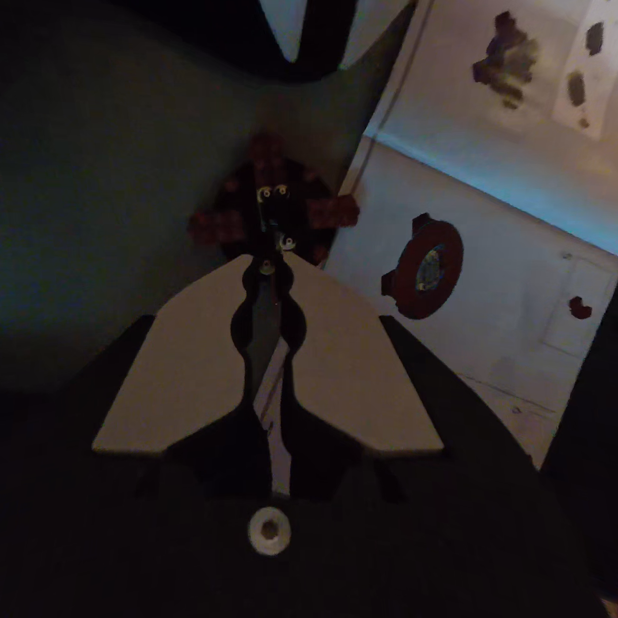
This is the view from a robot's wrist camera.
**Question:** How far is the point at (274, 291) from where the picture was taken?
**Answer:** Close to 190 mm.

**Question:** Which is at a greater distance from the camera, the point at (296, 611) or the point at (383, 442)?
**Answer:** My answer is the point at (383, 442).

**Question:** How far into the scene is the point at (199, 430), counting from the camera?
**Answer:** It's 66 mm away.

